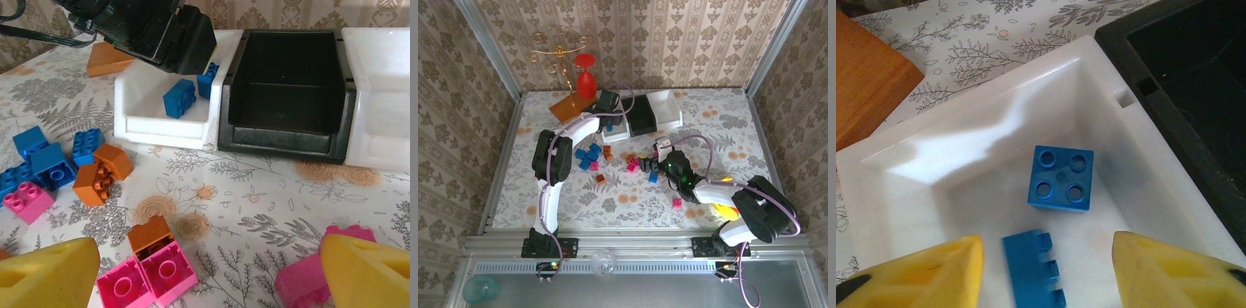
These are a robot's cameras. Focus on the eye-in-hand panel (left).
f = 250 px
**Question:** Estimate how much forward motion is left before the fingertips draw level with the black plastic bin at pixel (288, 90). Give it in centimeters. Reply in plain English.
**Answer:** The approach depth from the fingertips to the black plastic bin at pixel (288, 90) is about 29.4 centimeters.

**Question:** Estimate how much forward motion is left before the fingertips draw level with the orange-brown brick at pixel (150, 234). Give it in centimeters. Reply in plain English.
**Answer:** The approach depth from the fingertips to the orange-brown brick at pixel (150, 234) is about 8.0 centimeters.

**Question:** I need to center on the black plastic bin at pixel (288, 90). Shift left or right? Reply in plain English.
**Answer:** Horizontally, the black plastic bin at pixel (288, 90) is offset from the gripper to the right.

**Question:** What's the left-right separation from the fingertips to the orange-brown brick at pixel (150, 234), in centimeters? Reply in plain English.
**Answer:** In the left-right direction, the orange-brown brick at pixel (150, 234) is displaced from the claw by 4.4 centimeters left.

